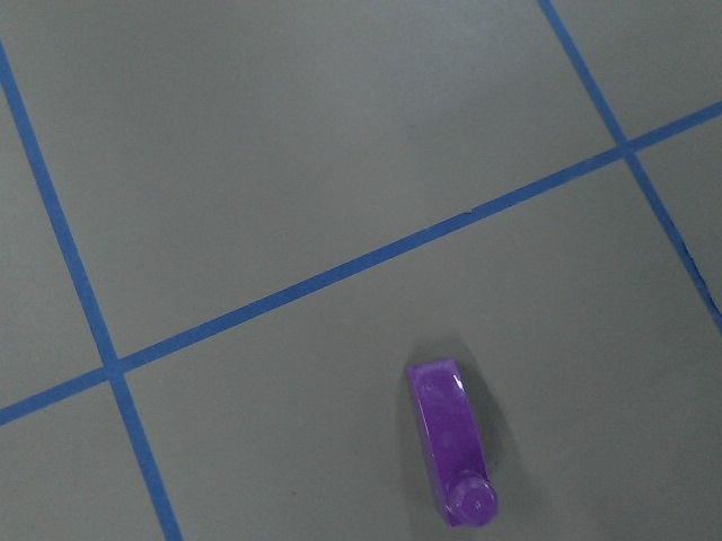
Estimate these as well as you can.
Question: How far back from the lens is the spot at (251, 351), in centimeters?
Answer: Around 35 centimeters.

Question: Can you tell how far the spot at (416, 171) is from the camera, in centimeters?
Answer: Roughly 38 centimeters from the viewpoint.

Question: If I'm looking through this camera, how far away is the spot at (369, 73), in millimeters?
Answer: About 390 millimeters.

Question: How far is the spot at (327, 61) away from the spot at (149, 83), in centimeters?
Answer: The distance is about 13 centimeters.

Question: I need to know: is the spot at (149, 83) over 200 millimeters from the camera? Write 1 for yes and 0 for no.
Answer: 1

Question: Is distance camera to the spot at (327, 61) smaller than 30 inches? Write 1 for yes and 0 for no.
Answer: 1

